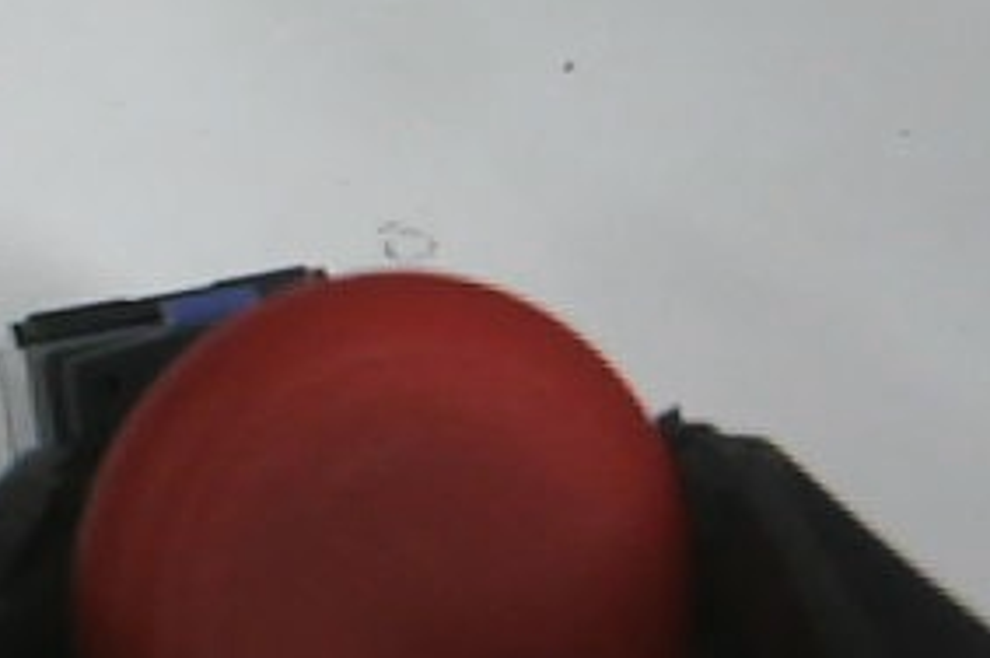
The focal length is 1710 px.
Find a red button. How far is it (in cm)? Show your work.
Pixel: (383, 572)
Edge pixels: (78, 603), (683, 603)
Apparent span = 683 - 78 = 605 px
Actual span ≈ 3.8 cm
Depth = focal length × actual span / apparent span = 1710 × 3.8 / 605 = 10.7 cm
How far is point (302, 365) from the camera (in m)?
0.107
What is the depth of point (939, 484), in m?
0.280
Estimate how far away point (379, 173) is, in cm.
26.1
